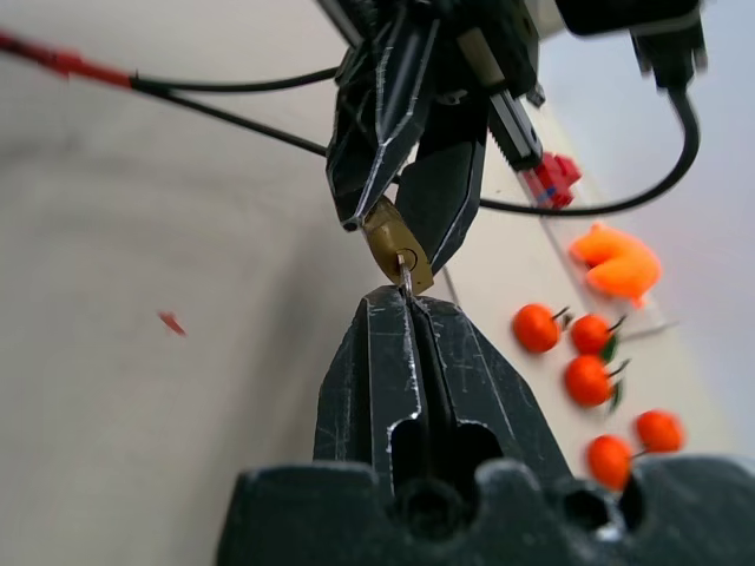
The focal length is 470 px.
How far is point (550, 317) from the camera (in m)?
0.388
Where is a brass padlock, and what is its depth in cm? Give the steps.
Pixel: (392, 241)
Edges: (377, 261), (413, 237)
Span in pixels = √((413 - 377)² + (261 - 237)²) = 43 px
True span ≈ 1.1 cm
Distance = focal length · true span / span in pixels = 470 · 1.1 / 43 = 12.0 cm
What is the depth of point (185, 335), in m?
0.225
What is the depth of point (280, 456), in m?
0.221
